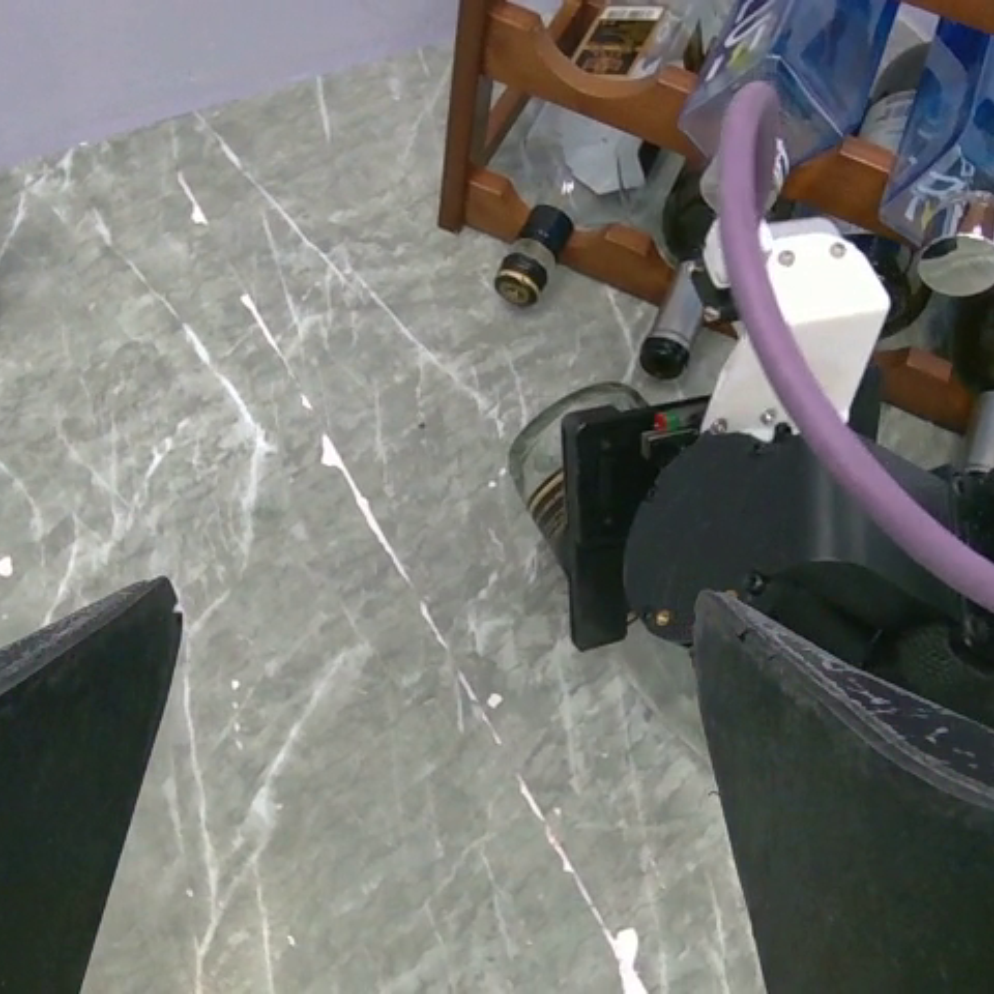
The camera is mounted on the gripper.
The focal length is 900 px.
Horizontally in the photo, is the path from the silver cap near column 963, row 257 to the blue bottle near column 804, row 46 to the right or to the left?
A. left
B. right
A.
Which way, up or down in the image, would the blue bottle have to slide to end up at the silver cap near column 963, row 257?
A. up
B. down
B.
